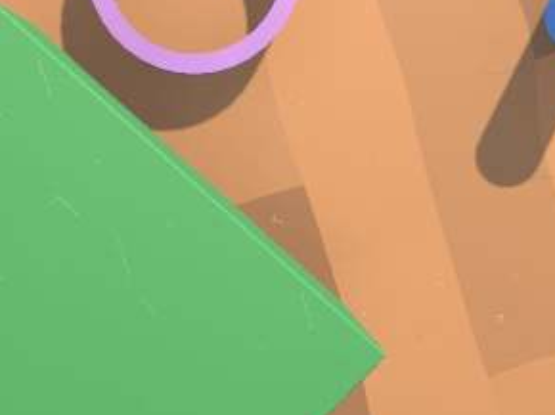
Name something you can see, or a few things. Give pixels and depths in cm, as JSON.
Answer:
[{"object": "box", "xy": [56, 297], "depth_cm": 27.0}]

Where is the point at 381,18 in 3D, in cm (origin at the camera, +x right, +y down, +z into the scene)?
(4.7, -8.7, 35.3)

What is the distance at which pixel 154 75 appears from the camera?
343 millimetres

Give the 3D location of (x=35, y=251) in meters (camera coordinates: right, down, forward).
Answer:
(-0.090, 0.016, 0.267)

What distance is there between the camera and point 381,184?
36.3 cm

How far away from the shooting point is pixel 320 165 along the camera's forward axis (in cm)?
35.8

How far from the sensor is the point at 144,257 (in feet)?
0.89

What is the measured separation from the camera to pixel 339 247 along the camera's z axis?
1.195ft

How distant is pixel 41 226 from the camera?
266mm

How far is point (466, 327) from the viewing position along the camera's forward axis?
37.7 centimetres

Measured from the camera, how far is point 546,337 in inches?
15.07
